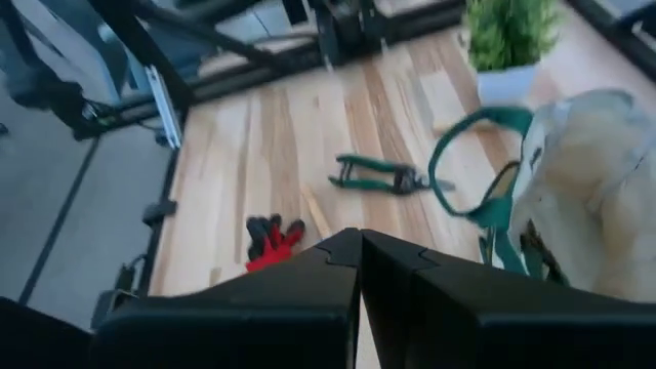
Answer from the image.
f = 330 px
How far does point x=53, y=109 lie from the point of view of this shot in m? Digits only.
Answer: 0.670
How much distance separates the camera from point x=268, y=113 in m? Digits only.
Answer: 0.617
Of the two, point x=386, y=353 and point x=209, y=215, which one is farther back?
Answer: point x=209, y=215
